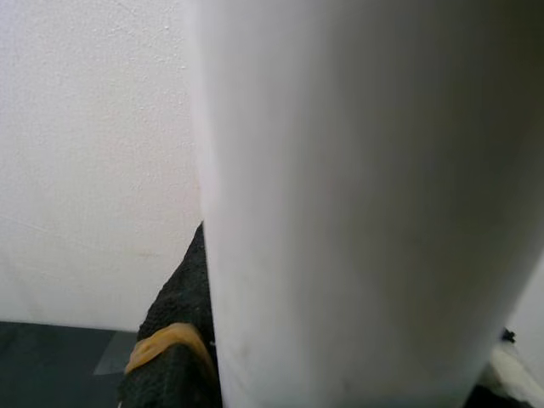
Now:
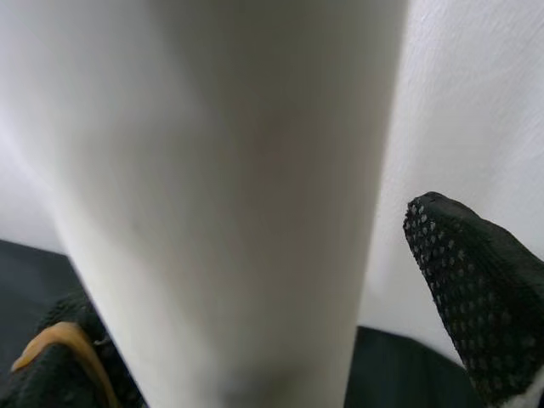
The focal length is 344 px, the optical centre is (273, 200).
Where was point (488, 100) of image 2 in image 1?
hidden
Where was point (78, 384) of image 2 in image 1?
on the gripper
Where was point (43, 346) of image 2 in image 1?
on the gripper
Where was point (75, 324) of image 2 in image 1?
on the gripper
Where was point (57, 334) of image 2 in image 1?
on the gripper
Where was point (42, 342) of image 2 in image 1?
on the gripper
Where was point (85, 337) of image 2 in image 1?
on the gripper
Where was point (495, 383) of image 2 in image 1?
on the gripper
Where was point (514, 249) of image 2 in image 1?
on the gripper
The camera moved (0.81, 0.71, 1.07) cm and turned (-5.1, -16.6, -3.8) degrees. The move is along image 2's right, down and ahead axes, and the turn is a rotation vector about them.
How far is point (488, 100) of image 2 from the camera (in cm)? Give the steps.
In image 1: hidden, so can't triangulate
Depth by eye ≈ 18.7 cm
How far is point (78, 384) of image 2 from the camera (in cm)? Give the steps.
In image 1: it moves with the camera, so can't triangulate
Depth by eye ≈ 6.1 cm
